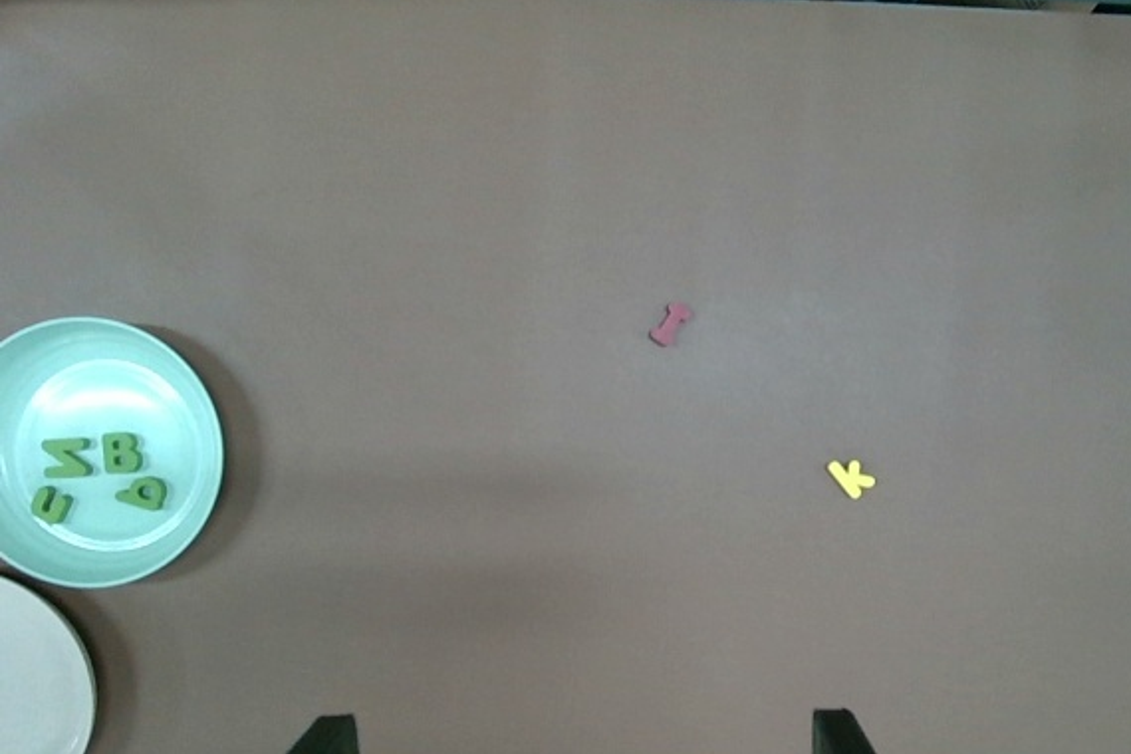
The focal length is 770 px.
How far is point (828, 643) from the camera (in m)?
0.597
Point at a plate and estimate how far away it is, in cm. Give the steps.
Position in the image: (112, 447)
Endpoints: (112, 320), (112, 584)
Size in pixels = 584 - 320 = 264 px
Physical size ≈ 19.4 cm
Depth = focal length · physical size / size in pixels = 770 · 19.4 / 264 = 56.6 cm
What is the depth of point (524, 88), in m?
0.575
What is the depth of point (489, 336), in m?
0.583
